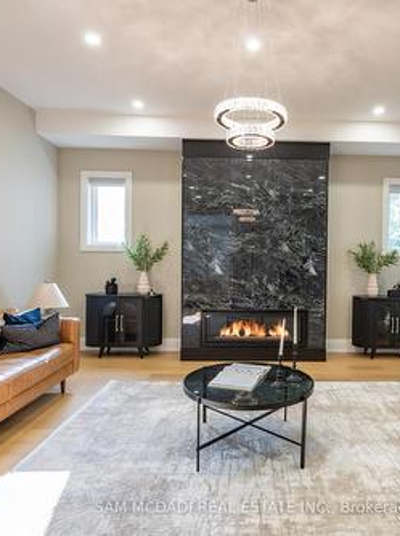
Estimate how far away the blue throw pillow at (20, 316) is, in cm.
374.6
